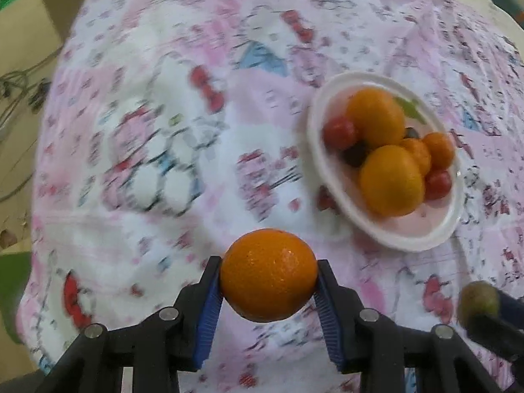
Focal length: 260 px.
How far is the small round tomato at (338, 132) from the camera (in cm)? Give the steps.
Real span ≈ 2.9 cm
Endpoints: (332, 118), (347, 149)
Span in the image = √((347 - 332)² + (149 - 118)²) = 34 px
Distance from the camera = focal length × real span / span in the image = 260 × 2.9 / 34 = 22.2 cm
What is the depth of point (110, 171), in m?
0.168
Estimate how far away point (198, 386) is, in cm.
14.2
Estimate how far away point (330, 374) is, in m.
0.171
